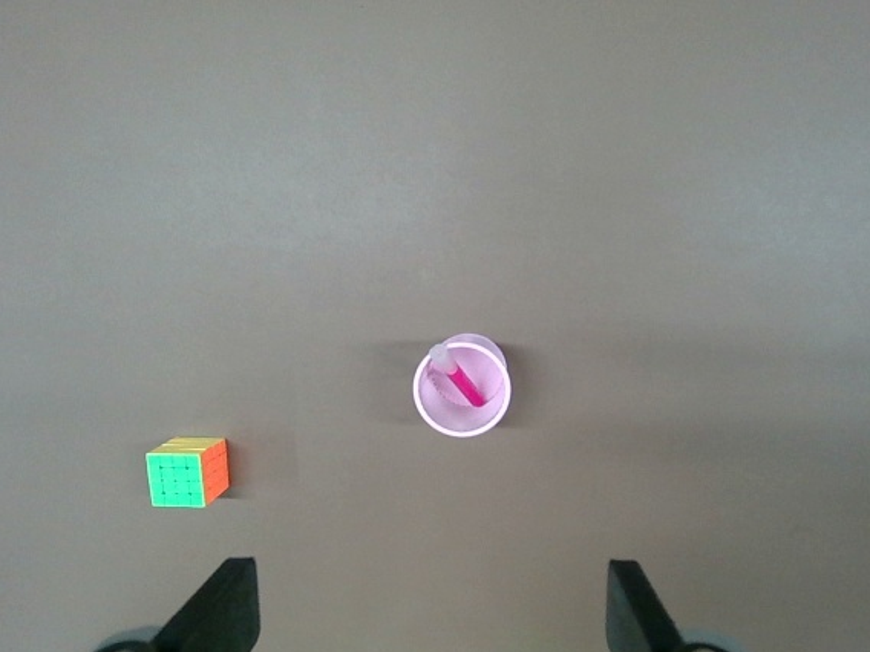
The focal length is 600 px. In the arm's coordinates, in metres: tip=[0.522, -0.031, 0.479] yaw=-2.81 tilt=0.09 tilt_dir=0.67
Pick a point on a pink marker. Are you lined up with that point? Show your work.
Pink marker: at (443, 360)
Going straight down, the gripper lands at: (496, 380)
Gap right in the picture ≈ -0.047 m
Gap up in the picture ≈ 0.028 m
Picture right, in the arm's axes = (cos(yaw), sin(yaw)) = (cos(-2.81), sin(-2.81)) = (-0.946, -0.326)
Picture up, in the arm's axes = (-sin(yaw), cos(yaw)) = (0.326, -0.946)
Move = gap right * picture right + gap up * picture up = -0.047 * (-0.946, -0.326) + 0.028 * (0.326, -0.946) = (0.054, -0.011) m
New position = tip + move = (0.522, -0.031) + (0.054, -0.011) = (0.576, -0.042) m
Distance to move = sqrt(0.054^2 + (-0.011)^2) = 0.055 m
Lined up (within 0.02 m)? 0.055 >= 0.02, so no
